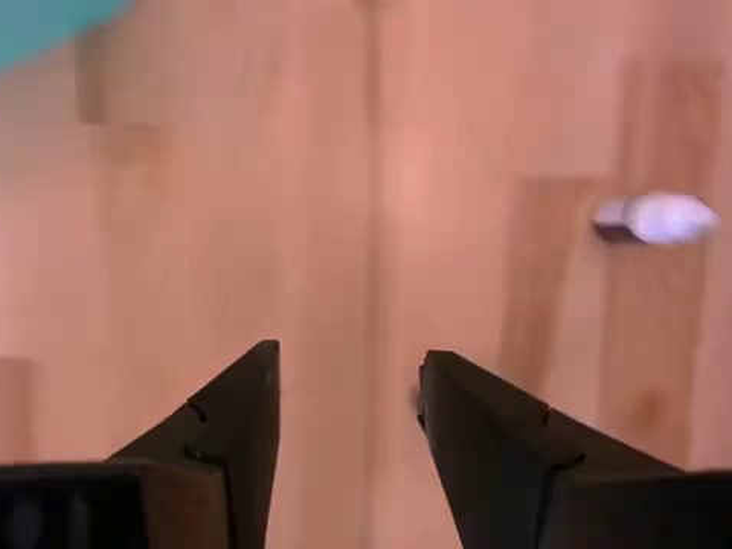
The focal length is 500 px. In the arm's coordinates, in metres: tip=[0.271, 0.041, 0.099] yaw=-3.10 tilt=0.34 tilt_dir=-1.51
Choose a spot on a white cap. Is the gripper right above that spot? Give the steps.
White cap: at (667, 218)
Where the gripper would land: (337, 324)
Error right in the image: about 0.112 m
Error up in the image: about 0.039 m
Image right, in the arm's axes = (cos(yaw), sin(yaw)) = (cos(-3.10), sin(-3.10)) = (-0.999, -0.042)
Image up, in the arm's axes = (-sin(yaw), cos(yaw)) = (0.042, -0.999)
Move = error right * image right + error up * image up = 0.112 * (-0.999, -0.042) + 0.039 * (0.042, -0.999) = (-0.110, -0.044) m
Goal = tip + move = (0.271, 0.041) + (-0.110, -0.044) = (0.161, -0.003) m
Distance to move = sqrt((-0.110)^2 + (-0.044)^2) = 0.118 m
Lined up (within 0.02 m)? 0.118 >= 0.02, so no
